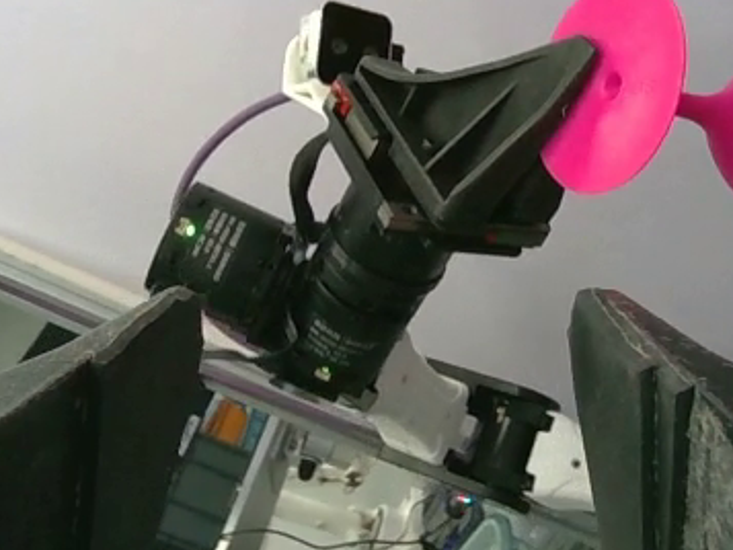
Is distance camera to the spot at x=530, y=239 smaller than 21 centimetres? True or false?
False
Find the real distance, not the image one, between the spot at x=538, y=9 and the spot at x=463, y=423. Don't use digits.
Thirty-five centimetres
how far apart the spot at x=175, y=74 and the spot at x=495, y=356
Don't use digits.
Forty-one centimetres
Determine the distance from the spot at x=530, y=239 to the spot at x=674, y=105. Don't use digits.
Ten centimetres
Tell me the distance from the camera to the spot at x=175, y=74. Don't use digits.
Seventy-one centimetres
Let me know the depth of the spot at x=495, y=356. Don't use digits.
Eighty-one centimetres
